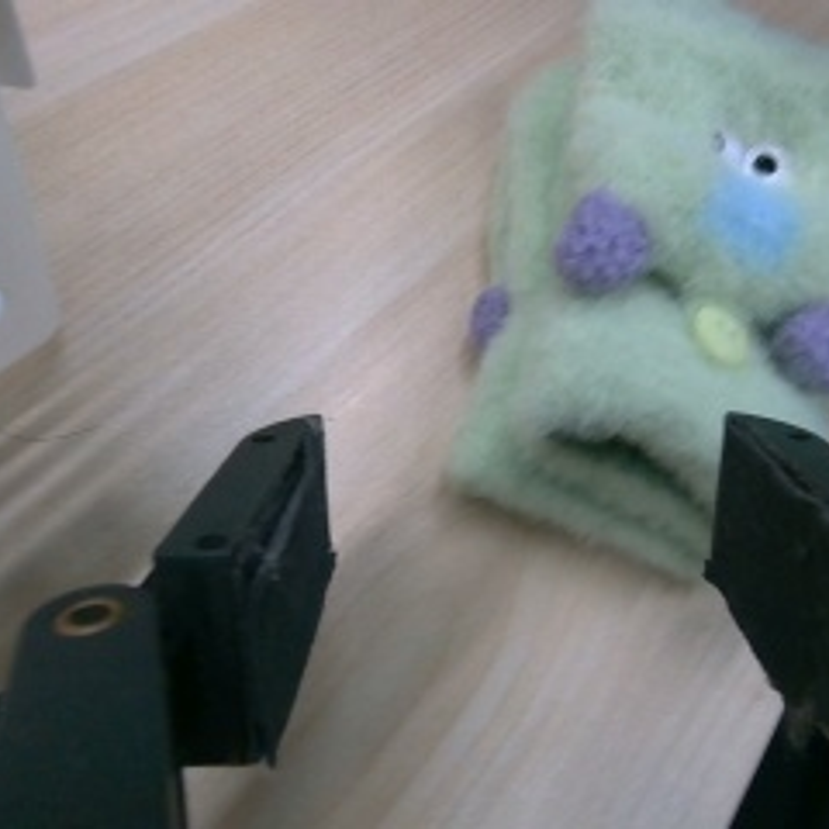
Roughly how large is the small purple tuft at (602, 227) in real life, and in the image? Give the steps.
Physical span ≈ 1.8 cm
Edges: (602, 191), (602, 291)
Span in pixels = 291 − 191 = 100 px
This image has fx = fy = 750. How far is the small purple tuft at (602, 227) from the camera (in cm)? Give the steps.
Depth = focal length × physical span / span in pixels = 750 × 1.8 / 100 = 13.5 cm
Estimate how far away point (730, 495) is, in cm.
9.6
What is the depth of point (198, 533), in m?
0.069
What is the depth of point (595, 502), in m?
0.139
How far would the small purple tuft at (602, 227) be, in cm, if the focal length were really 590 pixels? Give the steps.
Depth = focal length × physical span / span in pixels = 590 × 1.8 / 100 = 10.6 cm
